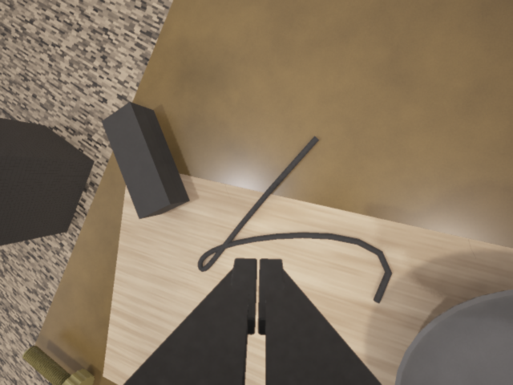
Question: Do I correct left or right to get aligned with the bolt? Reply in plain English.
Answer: Confirmed: left.

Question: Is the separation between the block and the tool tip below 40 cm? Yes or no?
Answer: Yes.

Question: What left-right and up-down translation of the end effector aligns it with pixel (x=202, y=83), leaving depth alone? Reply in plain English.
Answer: Needs 5.6 cm left and 6.9 cm up to point at pixel (x=202, y=83).

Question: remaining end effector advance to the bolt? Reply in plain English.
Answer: About 10.3 cm, forward only.

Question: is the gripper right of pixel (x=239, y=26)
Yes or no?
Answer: Yes.

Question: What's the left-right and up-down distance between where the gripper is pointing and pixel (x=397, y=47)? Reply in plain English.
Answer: Correction is 10.0 cm right and 9.3 cm up.

